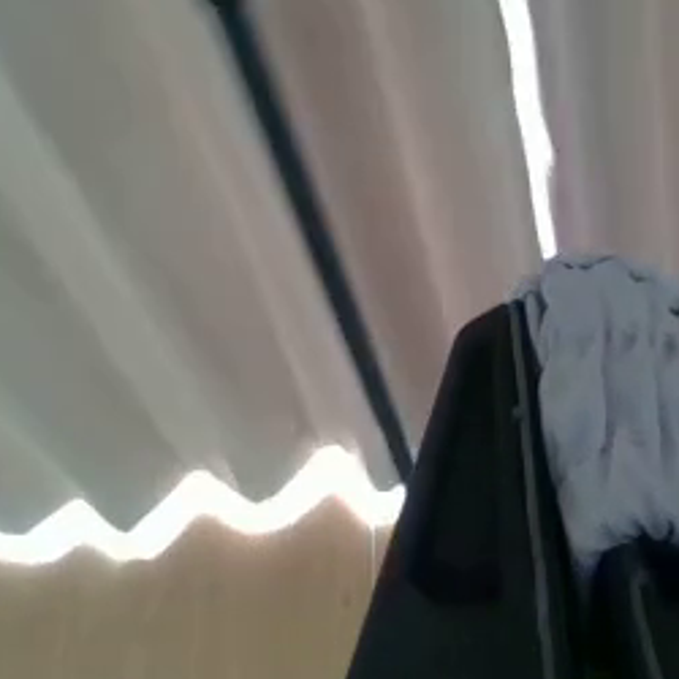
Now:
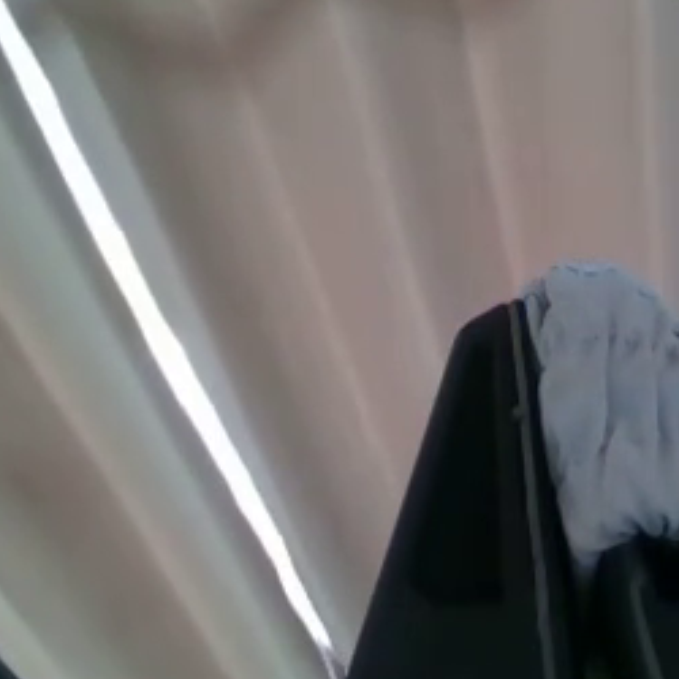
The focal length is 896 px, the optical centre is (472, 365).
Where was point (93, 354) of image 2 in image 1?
out of view
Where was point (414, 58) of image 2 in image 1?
out of view
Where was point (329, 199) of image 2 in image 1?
out of view
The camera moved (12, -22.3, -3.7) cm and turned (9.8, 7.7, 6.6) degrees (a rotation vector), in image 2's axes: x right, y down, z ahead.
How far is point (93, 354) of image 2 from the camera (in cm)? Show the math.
Same point in image 1: out of view, so can't triangulate
Estimated depth ≈ 65.5 cm
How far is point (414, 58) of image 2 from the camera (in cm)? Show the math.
Same point in image 1: out of view, so can't triangulate
Estimated depth ≈ 60.2 cm
